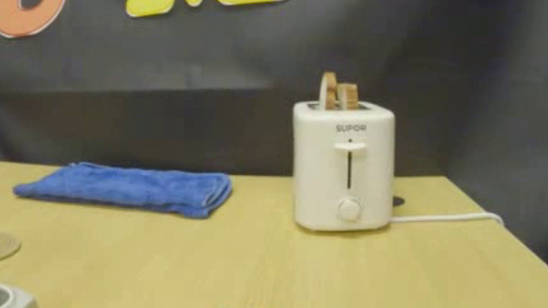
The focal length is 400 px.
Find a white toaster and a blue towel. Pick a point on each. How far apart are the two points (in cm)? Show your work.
White toaster: at (343, 136), depth ≈ 43.5 cm
Blue towel: at (157, 189), depth ≈ 59.8 cm
Difference in the image plane ≈ 25.8 cm
Depth difference = 59.8 - 43.5 = 16.3 cm
Distance = √(difference in the image plane² + depth difference²) = √(25.8² + 16.3²) = 30.5 cm
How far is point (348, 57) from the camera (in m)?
0.619
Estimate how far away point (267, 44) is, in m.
0.662
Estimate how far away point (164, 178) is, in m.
0.659
